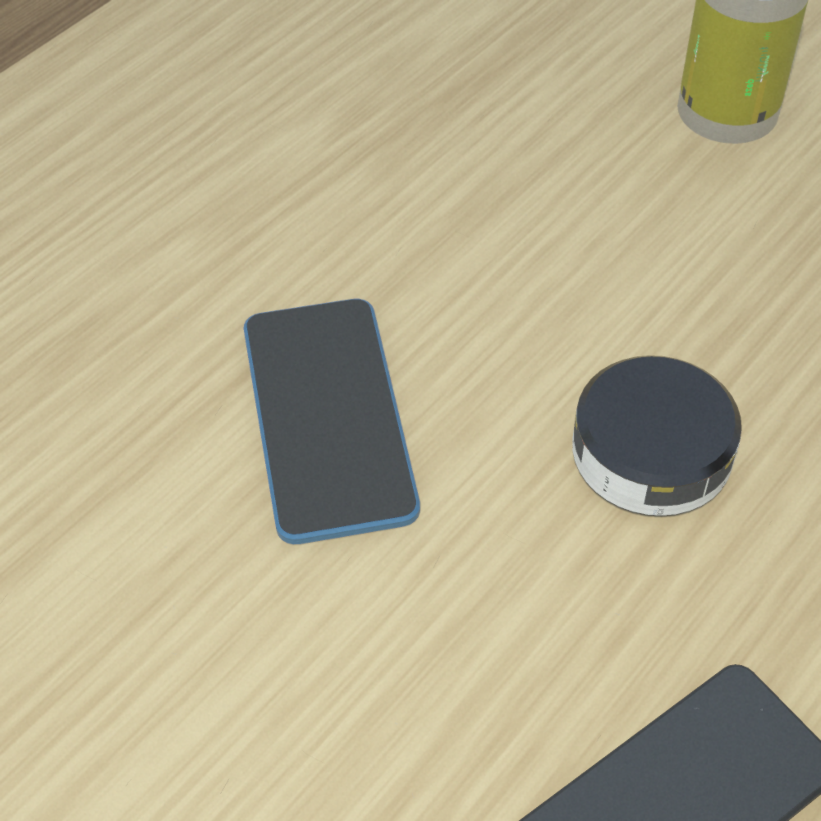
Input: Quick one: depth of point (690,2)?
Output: 99.8 centimeters
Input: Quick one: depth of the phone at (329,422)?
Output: 76.7 centimeters
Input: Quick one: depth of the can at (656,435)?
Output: 72.6 centimeters
